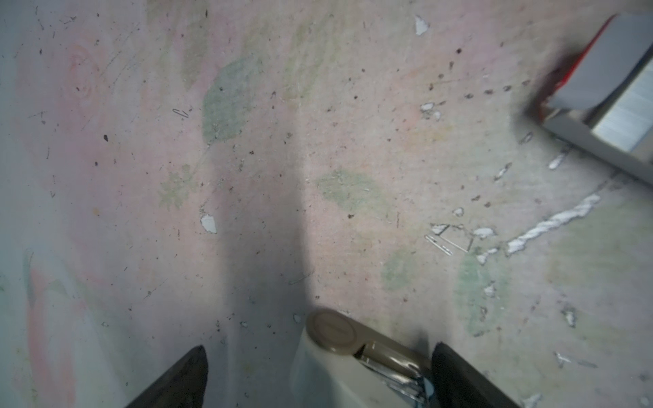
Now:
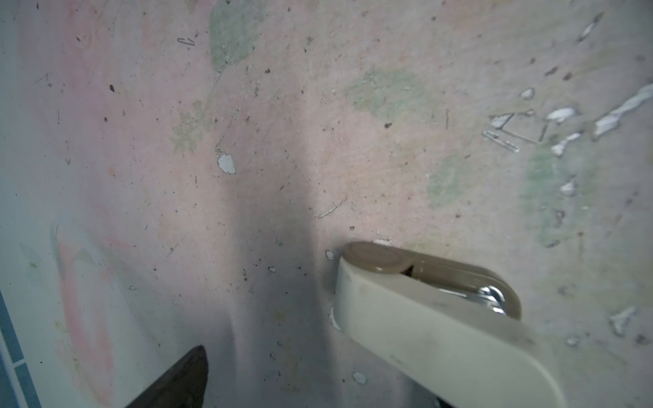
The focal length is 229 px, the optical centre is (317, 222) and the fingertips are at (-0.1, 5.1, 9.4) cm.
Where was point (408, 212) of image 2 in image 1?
[365, 291]
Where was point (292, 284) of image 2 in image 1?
[261, 340]
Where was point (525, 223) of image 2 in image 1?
[458, 314]
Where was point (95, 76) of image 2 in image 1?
[90, 124]
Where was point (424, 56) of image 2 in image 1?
[381, 167]
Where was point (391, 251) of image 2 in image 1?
[349, 325]
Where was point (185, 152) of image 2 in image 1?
[170, 207]
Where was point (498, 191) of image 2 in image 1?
[436, 284]
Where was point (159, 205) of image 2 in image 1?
[140, 250]
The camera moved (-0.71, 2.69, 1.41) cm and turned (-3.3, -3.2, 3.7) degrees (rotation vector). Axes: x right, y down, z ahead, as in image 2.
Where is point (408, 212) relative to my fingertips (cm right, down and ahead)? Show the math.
In image 1: (365, 291)
Lens distortion: small, but non-square pixels can throw off triangulation
Estimated depth ~ 9.6 cm
Right of the camera = (x - centre x) * depth / focal length = (408 - 317) * 9.6 / 229 = 3.8 cm
Down from the camera = (y - centre y) * depth / focal length = (212 - 222) * 9.6 / 229 = -0.4 cm
Offset = (right, down, depth) - fingertips = (3.8, -0.4, 9.6) - (-0.1, 5.1, 9.4) = (3.9, -5.5, 0.2) cm
Between the fingers? no
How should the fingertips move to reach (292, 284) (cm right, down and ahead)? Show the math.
In image 1: (261, 340)
Lens distortion: small
Corrected for the turn = (261, 340) rotated by (3.3, 3.2, -3.7) degrees = (283, 325)
Parallax in y = 325 - 284 = 41 px
Pixels from centre = 325 - 222 = 103 px
Depth = (focal length * move down - pixels from centre * move ahead) / parallax = (229 * 2.69 - 103 * 1.41) / 41 = (616.01 - 145.23) / 41 = 470.78 / 41 = 11.5 cm
Right of the camera ~ -1.3 cm
Down from the camera ~ 2.9 cm
Offset = (right, down, depth) - fingertips = (-1.3, 2.9, 11.5) - (-0.1, 5.1, 9.4) = (-1.2, -2.2, 2.1) cm
Between the fingers? no
